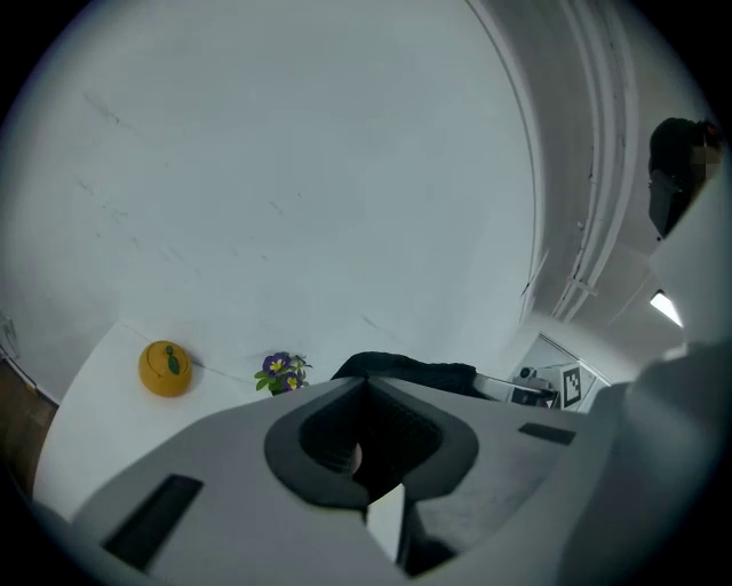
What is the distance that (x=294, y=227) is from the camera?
278 mm

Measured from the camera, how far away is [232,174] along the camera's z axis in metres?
0.20

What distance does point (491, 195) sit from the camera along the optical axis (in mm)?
496

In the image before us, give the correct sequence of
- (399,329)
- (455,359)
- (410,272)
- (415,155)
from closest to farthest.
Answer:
(415,155)
(410,272)
(399,329)
(455,359)

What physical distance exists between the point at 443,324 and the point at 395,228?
0.48 m

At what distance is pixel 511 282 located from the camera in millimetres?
965

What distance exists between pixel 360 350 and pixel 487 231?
2.122 feet

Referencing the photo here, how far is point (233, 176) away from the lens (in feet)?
0.65

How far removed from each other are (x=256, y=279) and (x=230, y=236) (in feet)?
0.29

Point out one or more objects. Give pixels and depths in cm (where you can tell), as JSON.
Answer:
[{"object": "small potted flower", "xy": [281, 372], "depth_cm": 31.9}, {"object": "bag", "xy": [408, 370]}]

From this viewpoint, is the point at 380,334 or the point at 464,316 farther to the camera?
the point at 464,316

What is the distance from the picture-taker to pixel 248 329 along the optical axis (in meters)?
0.31

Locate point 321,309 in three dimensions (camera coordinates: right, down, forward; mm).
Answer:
(-94, 36, 374)

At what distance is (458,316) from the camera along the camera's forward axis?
28.22 inches

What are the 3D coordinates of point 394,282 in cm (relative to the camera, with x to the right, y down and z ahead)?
(7.6, -2.9, 44.1)

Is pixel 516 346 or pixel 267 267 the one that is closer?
pixel 267 267

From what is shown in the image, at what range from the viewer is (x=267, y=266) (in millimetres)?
282

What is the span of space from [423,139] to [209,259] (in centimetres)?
49.8
